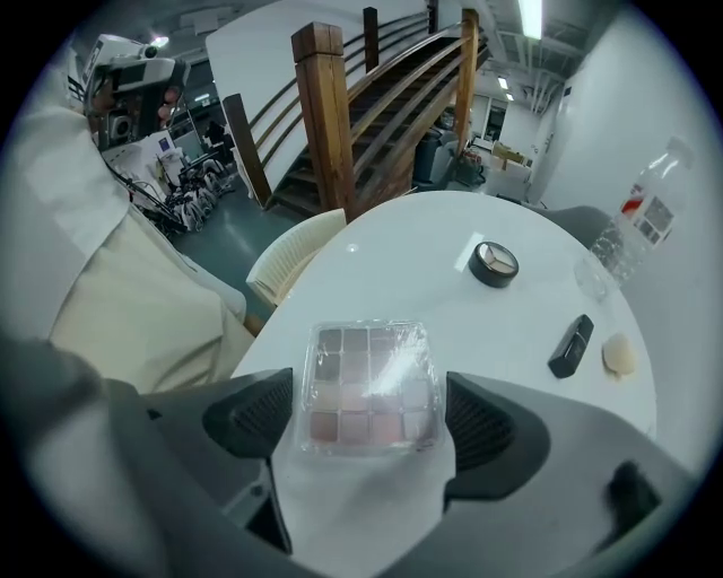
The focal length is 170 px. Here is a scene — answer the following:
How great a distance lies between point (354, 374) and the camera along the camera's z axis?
0.111m

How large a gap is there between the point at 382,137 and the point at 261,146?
1.443 m

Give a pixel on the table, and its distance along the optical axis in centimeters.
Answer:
[429,248], 18.1 centimeters

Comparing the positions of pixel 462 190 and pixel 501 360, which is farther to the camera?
pixel 462 190

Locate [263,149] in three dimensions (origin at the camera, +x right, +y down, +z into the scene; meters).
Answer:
(-1.132, -1.536, 1.394)

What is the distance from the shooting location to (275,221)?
5.449 ft

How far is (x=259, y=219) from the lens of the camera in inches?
68.01

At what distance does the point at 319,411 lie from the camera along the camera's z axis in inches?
3.79

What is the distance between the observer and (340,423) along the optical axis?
9.2 centimetres

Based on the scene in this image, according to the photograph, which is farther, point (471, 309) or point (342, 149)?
point (342, 149)

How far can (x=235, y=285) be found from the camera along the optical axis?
1.206 m

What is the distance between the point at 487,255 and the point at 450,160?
86.59 inches

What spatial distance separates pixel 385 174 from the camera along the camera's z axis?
1.253 m

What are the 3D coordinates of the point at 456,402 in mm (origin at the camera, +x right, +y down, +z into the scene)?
(42, 53, 66)

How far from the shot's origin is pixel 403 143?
117.6cm

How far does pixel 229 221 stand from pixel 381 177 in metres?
2.001

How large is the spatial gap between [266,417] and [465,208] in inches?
12.75

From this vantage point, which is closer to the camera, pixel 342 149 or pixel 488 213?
pixel 488 213

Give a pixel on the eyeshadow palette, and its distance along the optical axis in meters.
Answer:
(365, 379), 0.109 meters
